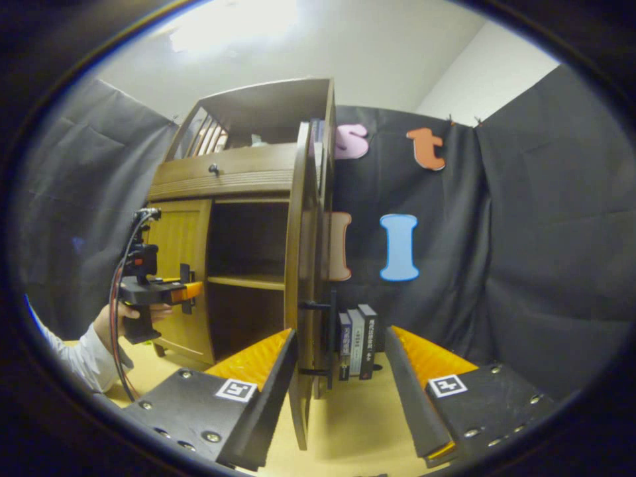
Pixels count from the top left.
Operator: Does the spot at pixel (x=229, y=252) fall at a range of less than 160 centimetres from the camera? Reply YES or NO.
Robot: YES
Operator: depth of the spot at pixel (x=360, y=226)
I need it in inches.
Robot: 33.5 inches
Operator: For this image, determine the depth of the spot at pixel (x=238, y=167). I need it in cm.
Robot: 48.9 centimetres
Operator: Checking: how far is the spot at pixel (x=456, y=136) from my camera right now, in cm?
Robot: 87.8 centimetres
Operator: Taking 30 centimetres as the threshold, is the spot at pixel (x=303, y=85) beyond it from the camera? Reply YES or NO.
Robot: YES
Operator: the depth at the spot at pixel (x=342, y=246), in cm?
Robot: 84.4 centimetres
